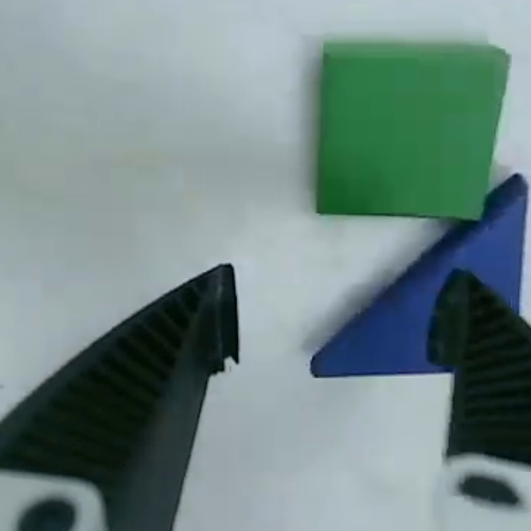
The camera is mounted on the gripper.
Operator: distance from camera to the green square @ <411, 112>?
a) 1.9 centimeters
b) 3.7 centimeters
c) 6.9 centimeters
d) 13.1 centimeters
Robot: d)
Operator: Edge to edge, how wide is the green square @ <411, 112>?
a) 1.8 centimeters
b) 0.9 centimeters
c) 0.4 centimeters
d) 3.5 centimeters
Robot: d)
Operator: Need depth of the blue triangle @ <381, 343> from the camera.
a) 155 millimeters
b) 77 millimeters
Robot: a)
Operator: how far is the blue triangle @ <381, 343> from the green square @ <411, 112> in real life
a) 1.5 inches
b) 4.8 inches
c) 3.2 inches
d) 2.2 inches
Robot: d)
